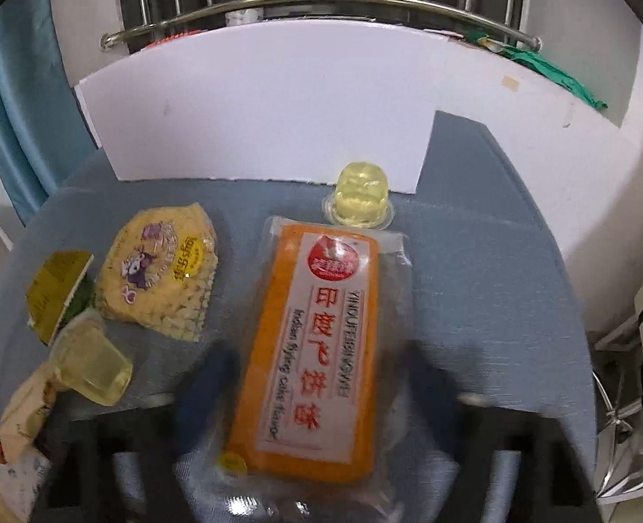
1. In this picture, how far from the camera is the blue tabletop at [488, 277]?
Roughly 148 millimeters.
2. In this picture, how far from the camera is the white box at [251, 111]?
Roughly 157 millimeters.
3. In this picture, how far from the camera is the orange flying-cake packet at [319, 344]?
Roughly 107 millimeters.
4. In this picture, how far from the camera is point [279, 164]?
Roughly 189 millimeters.
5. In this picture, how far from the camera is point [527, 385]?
Roughly 104 millimeters.
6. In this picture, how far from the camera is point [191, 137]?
Roughly 175 millimeters.
